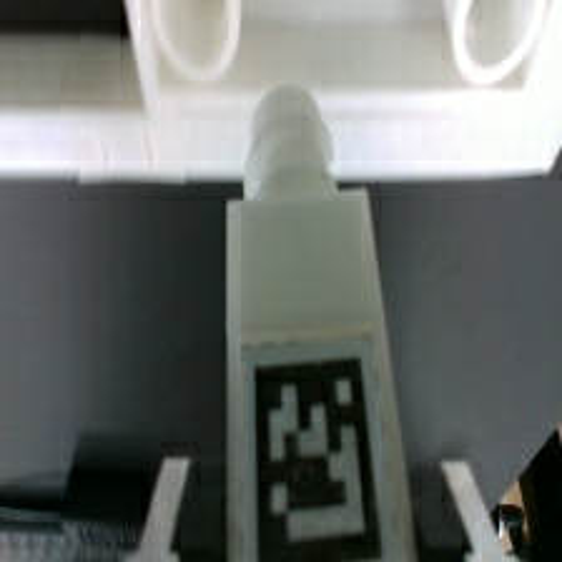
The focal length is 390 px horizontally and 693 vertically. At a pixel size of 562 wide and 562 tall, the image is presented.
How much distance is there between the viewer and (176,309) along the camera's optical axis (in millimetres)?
223

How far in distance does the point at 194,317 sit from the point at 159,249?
34 mm

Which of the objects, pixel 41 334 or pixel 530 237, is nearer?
pixel 530 237

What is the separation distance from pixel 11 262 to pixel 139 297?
0.203 ft

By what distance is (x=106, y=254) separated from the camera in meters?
0.202

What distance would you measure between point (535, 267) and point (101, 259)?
0.229 metres

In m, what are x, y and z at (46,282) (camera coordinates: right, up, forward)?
(-0.126, -0.002, 0.209)

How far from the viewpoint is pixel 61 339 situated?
23.1 centimetres

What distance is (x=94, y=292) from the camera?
0.214m

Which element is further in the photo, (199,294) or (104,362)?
(104,362)

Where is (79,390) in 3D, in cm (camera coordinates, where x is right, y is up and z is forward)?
(-13.2, -4.1, 25.4)

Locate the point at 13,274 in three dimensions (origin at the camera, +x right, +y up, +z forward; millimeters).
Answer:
(-140, 1, 205)

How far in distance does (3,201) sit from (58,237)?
0.079 feet

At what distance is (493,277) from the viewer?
21.8 cm

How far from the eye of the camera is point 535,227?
201 millimetres

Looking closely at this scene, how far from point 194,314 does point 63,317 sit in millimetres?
72

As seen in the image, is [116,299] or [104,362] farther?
[104,362]

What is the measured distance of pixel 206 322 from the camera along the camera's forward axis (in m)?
0.229

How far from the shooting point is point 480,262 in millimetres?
212

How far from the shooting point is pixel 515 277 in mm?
218

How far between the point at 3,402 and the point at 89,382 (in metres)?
0.061
